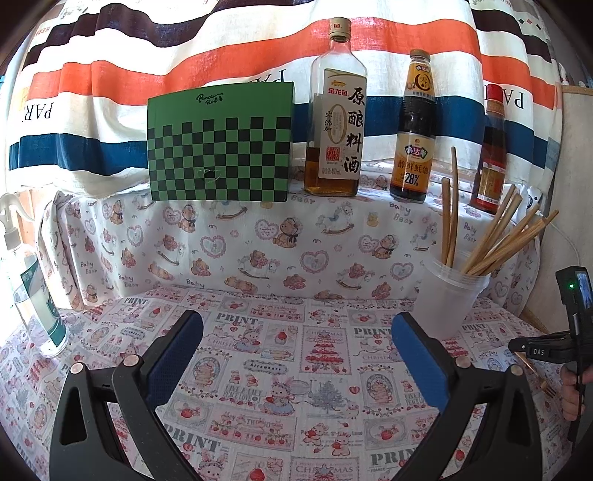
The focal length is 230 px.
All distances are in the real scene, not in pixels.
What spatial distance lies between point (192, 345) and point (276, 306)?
0.709 feet

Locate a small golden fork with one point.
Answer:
[545, 385]

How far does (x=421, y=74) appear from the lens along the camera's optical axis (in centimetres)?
21.6

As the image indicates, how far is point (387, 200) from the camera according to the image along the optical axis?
281 millimetres

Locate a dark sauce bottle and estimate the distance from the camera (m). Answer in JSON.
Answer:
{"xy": [415, 141], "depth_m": 0.260}

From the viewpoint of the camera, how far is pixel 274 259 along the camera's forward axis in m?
0.291

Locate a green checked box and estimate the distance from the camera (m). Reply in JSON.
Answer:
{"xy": [219, 144], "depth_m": 0.215}

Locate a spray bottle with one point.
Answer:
[33,307]

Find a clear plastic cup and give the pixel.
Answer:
(449, 300)

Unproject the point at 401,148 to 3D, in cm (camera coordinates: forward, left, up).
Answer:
(28.0, -15.3, 14.2)

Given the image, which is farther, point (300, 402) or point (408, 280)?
point (408, 280)

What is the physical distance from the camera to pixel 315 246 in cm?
28.7

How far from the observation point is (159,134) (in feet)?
0.675

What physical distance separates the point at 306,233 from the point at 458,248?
0.236 m

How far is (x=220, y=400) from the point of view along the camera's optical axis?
16.6cm

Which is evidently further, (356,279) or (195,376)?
(356,279)

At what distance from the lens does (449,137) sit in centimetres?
24.2

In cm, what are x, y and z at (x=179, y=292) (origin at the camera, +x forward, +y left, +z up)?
(31.0, 17.5, -6.9)

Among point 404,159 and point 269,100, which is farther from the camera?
point 404,159

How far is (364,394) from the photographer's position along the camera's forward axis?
180 mm

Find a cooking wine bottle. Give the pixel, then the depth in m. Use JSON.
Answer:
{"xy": [335, 130], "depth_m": 0.240}

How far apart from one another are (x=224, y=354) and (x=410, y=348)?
0.199 meters

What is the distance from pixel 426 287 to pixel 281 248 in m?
0.193
